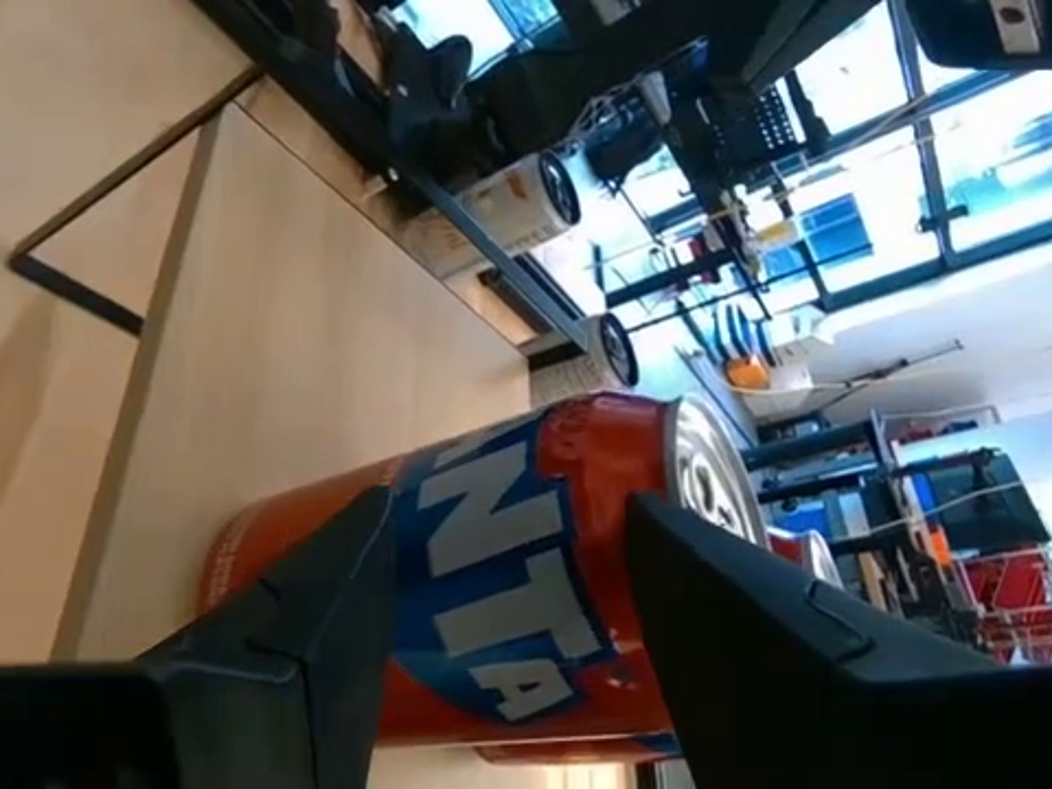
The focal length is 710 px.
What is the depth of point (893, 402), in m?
5.663
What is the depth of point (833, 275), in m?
5.110
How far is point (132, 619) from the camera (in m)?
0.160
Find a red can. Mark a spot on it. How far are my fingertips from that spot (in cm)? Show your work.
Where the fingertips would meet: pixel (531, 515), depth ~ 10.9 cm
Red can: pixel (520, 658), depth ~ 12.2 cm
Forward = object depth - fingertip depth = 12.2 - 10.9 = 1.3 cm
Right of the fingertips ~ -0.1 cm
Down from the fingertips ~ 2.7 cm
Straight-line distance = sqrt(forward**2 + right**2 + down**2) = sqrt(1.3**2 + (-0.1)**2 + 2.7**2) = 3.0 cm
